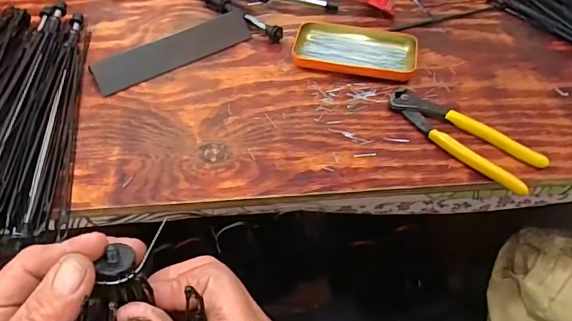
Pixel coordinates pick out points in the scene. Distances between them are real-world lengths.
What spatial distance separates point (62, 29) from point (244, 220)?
712 mm

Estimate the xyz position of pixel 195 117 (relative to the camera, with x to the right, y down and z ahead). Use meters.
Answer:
(-0.098, -0.047, 0.495)

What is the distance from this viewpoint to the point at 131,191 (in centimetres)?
43.2

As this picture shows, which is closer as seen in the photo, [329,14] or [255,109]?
[255,109]

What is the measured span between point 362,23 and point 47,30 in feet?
1.318

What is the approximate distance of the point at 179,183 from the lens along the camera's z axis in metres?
0.438

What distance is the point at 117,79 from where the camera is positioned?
52.0 cm

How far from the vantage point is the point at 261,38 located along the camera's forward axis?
59.3 centimetres

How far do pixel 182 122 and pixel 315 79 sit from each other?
0.165 meters

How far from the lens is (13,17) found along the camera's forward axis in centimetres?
56.5

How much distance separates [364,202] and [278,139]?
6.81 inches

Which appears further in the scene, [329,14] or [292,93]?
[329,14]

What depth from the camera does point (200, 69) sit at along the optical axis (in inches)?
21.53

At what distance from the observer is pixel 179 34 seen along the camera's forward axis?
0.560m

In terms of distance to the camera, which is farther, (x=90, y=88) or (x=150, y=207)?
(x=90, y=88)

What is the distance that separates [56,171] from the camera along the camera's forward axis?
0.439 m

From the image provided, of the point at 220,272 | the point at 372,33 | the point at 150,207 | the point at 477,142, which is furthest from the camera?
the point at 372,33

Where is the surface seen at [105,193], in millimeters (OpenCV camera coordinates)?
(-170, 31, 428)

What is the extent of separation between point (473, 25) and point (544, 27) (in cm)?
10.1

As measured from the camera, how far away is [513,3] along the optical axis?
26.04 inches

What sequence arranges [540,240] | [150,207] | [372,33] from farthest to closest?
[540,240] > [372,33] > [150,207]

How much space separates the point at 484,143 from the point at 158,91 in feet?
1.190

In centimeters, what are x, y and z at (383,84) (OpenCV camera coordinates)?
(11.6, -9.0, 54.1)
